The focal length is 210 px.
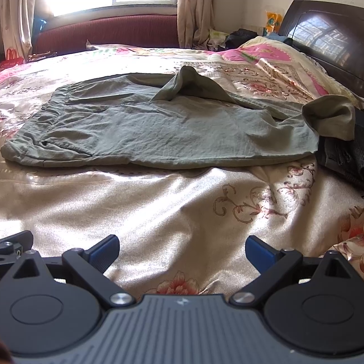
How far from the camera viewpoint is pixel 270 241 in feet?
0.606

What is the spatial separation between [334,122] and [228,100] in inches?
9.56

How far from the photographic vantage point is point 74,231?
0.175 m

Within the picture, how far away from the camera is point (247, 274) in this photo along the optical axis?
0.539 ft

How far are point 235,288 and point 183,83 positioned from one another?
41.4 centimetres

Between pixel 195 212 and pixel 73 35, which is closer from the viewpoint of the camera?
pixel 195 212

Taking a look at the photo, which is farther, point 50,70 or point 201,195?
point 50,70

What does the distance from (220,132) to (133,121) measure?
0.483 feet

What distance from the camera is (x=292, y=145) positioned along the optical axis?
0.340 metres

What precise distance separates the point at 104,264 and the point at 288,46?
1215 millimetres

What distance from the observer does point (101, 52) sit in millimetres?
956

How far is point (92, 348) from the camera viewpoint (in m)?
0.033

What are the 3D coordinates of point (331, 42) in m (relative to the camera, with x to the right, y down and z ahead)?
(0.806, -0.767, 0.713)

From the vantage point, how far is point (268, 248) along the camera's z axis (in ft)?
0.335

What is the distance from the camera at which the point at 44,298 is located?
1.83 inches

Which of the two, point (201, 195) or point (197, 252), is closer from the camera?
point (197, 252)

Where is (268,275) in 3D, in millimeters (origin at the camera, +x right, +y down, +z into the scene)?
(31, 34, 66)
